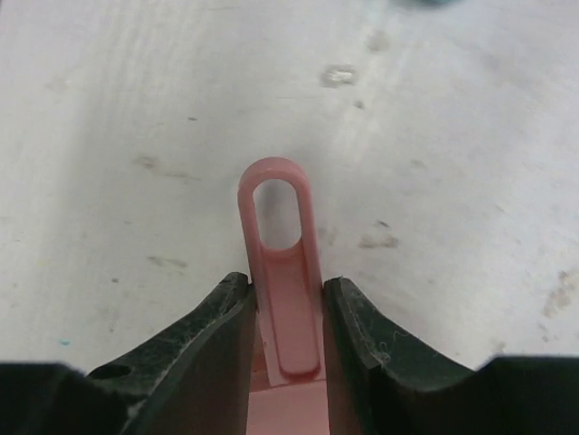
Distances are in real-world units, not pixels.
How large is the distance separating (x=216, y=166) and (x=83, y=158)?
1.80 inches

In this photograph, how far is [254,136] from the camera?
163 millimetres

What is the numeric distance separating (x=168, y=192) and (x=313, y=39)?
2.84 inches

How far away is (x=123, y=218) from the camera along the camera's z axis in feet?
0.556

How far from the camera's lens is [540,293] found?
0.183 m

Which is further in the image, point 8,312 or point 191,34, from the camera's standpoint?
point 8,312

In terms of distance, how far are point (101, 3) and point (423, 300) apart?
0.154m

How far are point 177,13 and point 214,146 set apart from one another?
0.143 ft

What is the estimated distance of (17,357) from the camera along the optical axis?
0.601ft

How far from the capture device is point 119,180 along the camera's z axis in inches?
6.53

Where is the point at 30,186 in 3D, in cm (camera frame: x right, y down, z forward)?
(-9.1, -1.1, 16.5)

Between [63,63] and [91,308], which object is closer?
[63,63]

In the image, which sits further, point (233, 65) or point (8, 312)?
point (8, 312)

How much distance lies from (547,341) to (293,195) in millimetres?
122

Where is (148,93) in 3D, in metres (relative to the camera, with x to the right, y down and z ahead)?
(-0.047, -0.041, 0.158)

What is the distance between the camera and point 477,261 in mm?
178

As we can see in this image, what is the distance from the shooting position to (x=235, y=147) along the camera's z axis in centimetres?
16.4

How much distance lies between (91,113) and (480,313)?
0.163 meters

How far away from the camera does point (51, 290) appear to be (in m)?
0.176

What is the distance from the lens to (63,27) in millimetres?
152

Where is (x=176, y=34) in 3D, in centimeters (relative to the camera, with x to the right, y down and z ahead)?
(-3.7, -5.9, 15.4)
